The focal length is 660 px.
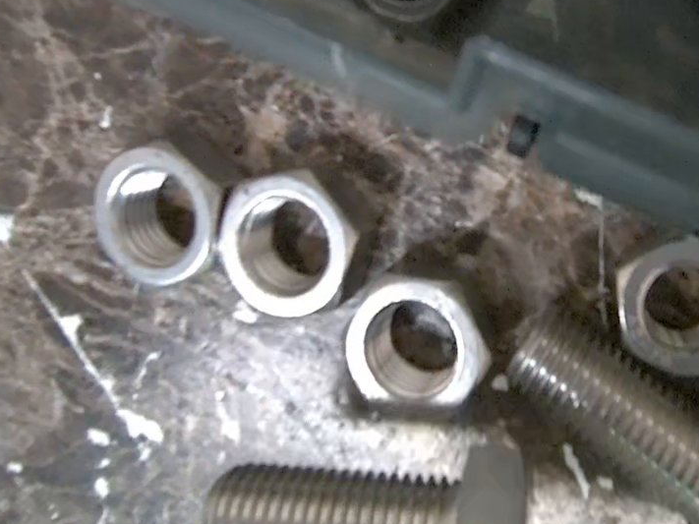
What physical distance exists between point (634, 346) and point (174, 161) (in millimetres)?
83

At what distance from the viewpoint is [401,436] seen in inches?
5.16

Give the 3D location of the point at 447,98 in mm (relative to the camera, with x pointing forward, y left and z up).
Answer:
(65, -10, 15)

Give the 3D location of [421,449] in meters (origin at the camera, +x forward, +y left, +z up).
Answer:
(0.130, -0.015, -0.034)

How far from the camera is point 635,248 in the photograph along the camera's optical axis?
10.4 centimetres

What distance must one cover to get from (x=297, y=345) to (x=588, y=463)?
0.195ft

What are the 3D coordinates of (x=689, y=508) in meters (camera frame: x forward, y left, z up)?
(0.095, -0.052, -0.036)

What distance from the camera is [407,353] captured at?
12.7 cm

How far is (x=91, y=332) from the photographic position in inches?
5.99

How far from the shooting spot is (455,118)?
6.7 centimetres

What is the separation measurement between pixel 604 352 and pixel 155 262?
0.268 ft

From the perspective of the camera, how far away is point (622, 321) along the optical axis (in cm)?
10.2

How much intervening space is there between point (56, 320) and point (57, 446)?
0.03 m

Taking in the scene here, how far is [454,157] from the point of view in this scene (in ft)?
0.38

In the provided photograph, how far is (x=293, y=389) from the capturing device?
0.14 metres

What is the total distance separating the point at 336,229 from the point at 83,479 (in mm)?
85

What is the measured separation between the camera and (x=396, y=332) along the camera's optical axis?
0.13m

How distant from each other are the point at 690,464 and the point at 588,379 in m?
0.02
